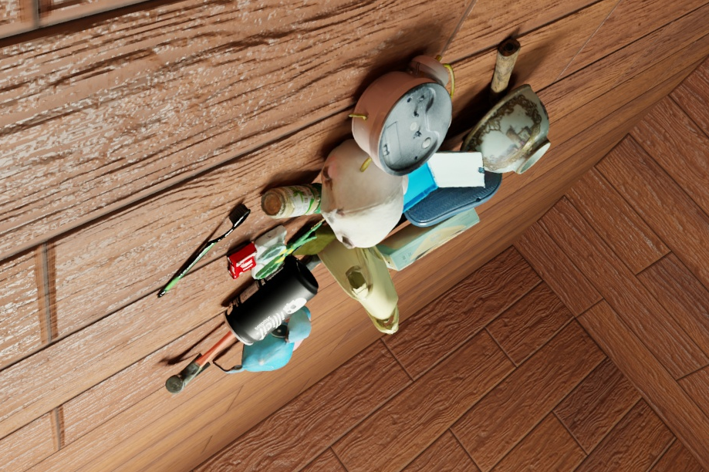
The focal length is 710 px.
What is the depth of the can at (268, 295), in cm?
114.5
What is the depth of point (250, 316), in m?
1.218
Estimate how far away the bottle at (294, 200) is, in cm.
89.6
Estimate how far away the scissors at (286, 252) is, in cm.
100.7
